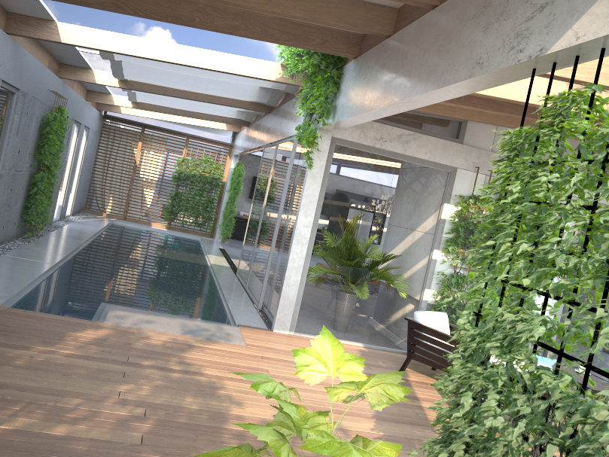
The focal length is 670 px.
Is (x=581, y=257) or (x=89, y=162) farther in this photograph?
(x=89, y=162)

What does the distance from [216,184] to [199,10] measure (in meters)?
14.8

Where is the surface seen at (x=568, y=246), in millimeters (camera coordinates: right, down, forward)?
(1108, 76, 2760)

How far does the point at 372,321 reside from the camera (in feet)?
29.7

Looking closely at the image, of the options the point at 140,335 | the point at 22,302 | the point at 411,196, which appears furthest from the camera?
the point at 411,196

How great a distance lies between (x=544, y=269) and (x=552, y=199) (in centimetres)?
35

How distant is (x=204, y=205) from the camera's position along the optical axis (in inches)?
852

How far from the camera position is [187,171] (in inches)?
844

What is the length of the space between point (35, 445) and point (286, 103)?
870cm

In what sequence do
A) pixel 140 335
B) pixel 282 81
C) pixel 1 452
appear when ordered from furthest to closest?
pixel 282 81 > pixel 140 335 > pixel 1 452

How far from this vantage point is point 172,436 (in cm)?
454

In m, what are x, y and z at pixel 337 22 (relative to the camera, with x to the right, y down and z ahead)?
(0.30, -1.87, 6.05)

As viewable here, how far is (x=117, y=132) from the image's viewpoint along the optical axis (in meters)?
21.6

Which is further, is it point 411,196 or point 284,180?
point 284,180

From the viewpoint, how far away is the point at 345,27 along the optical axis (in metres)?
6.13

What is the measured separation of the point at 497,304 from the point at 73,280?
7716mm

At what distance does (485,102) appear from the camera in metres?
7.59

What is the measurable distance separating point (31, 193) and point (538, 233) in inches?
418

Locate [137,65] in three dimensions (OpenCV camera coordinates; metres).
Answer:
(-2.92, -2.86, 11.78)

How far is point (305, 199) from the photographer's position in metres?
8.68

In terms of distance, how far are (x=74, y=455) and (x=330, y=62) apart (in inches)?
212

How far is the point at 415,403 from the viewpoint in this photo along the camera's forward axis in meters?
6.66
